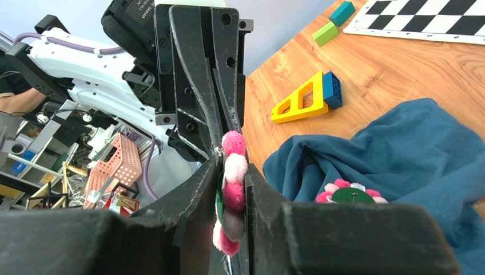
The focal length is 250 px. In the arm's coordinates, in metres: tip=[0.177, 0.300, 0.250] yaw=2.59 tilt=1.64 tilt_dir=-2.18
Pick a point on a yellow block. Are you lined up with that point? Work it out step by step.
Yellow block: pixel (291, 102)
Going straight down, the gripper lands at: (230, 165)
Offset right in the image: about -0.030 m (measured in the arm's xy plane; from this camera angle, the point appears right of the landing spot)
Offset up in the image: about 0.300 m
Image right, in the arm's axes = (cos(yaw), sin(yaw)) = (cos(2.59), sin(2.59)) = (-0.852, 0.524)
Image up, in the arm's axes = (-sin(yaw), cos(yaw)) = (-0.524, -0.852)
Move = offset right * image right + offset up * image up = -0.030 * (-0.852, 0.524) + 0.300 * (-0.524, -0.852) = (-0.132, -0.271) m
New position = tip + move = (0.177, 0.300) + (-0.132, -0.271) = (0.045, 0.029) m
Distance to move = sqrt((-0.132)^2 + (-0.271)^2) = 0.301 m
Lined up (within 0.02 m)? 0.301 >= 0.02, so no
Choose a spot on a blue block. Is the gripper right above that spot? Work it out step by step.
Blue block: pixel (332, 88)
Going straight down, the gripper lands at: (230, 165)
Offset right in the image: about 0.051 m
Offset up in the image: about 0.267 m
Image right, in the arm's axes = (cos(yaw), sin(yaw)) = (cos(2.59), sin(2.59)) = (-0.852, 0.524)
Image up, in the arm's axes = (-sin(yaw), cos(yaw)) = (-0.524, -0.852)
Move = offset right * image right + offset up * image up = 0.051 * (-0.852, 0.524) + 0.267 * (-0.524, -0.852) = (-0.183, -0.201) m
New position = tip + move = (0.177, 0.300) + (-0.183, -0.201) = (-0.006, 0.099) m
Distance to move = sqrt((-0.183)^2 + (-0.201)^2) = 0.272 m
Lined up (within 0.02 m)? 0.272 >= 0.02, so no
